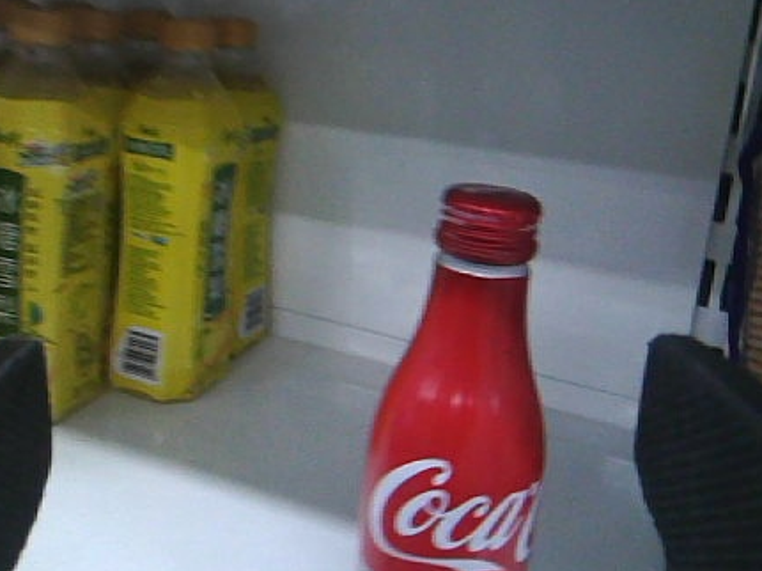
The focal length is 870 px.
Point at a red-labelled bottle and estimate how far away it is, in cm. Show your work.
Location: (458, 444)
Endpoints: (382, 402), (543, 429)
Apparent size = sqrt((543 - 382)^2 + (429 - 402)^2) = 163 px
Physical size: about 4.7 cm
Distance = focal length * physical size / apparent size = 870 * 4.7 / 163 = 25.1 cm
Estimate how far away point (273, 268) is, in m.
0.599
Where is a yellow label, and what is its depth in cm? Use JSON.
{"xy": [48, 164], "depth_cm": 43.1}
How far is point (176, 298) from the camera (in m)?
0.486
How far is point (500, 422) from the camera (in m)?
0.244
